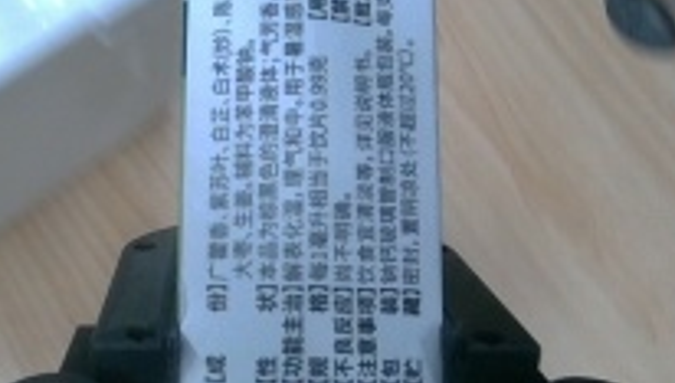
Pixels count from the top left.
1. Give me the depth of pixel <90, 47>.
19.8 centimetres
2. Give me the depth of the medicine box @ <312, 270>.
8.2 centimetres
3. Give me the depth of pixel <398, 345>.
8.2 centimetres
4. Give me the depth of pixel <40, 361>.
26.5 centimetres
